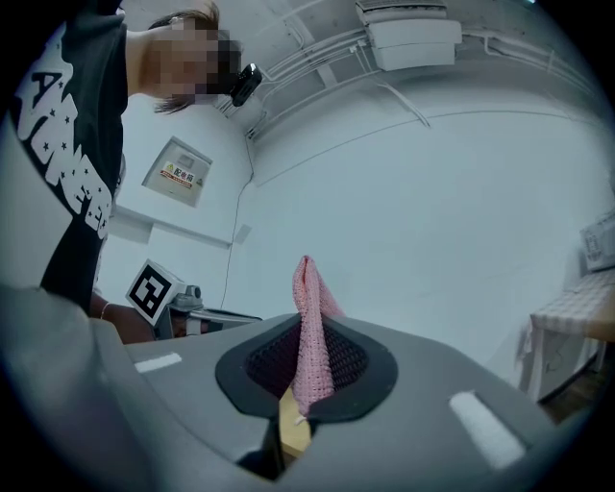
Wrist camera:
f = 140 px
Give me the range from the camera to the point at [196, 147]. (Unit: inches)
The point at [196, 147] sits about 40.1in away.
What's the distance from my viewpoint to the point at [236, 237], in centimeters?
About 123.4cm.
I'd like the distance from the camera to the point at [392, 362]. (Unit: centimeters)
Roughly 4.4cm.
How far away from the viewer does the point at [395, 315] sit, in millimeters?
Estimated at 575mm.
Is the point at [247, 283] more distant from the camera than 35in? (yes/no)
Yes
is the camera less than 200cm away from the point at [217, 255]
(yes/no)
Yes
